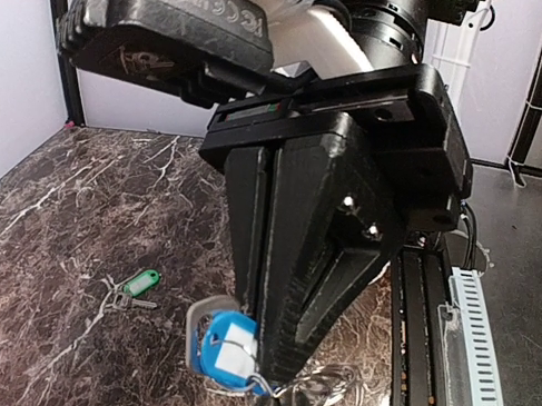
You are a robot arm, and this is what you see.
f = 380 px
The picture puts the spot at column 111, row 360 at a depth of 35.2 centimetres.
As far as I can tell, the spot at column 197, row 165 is 66.3 centimetres from the camera.
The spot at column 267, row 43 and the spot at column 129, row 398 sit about 35.0 centimetres from each other.
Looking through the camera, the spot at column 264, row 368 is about 11.4 centimetres away.
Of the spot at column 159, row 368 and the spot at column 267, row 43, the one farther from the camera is the spot at column 159, row 368.
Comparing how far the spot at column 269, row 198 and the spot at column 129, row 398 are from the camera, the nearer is the spot at column 269, row 198.
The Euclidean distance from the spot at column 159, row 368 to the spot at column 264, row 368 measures 28.6 centimetres.
